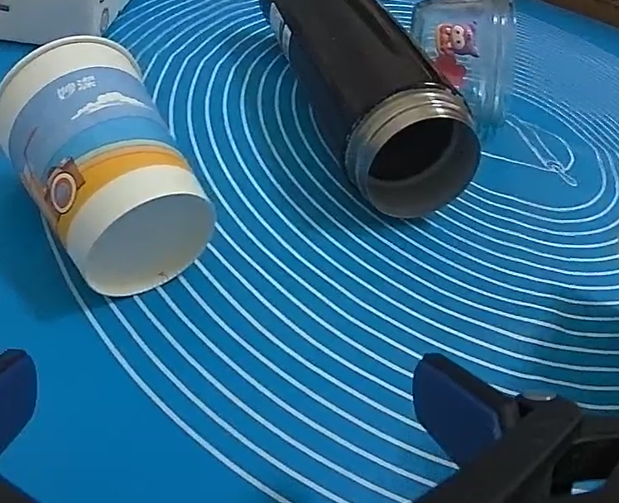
Which has the lower depth value, pixel 23,481 or pixel 174,213?
=> pixel 23,481
Which has the lower depth value, pixel 540,268 or pixel 88,321?
=> pixel 88,321
Which has the lower depth value, pixel 197,83 or pixel 454,267?
=> pixel 454,267
Estimate how far from the lens pixel 295,206 is. [cm] Number only.
=> 27.8
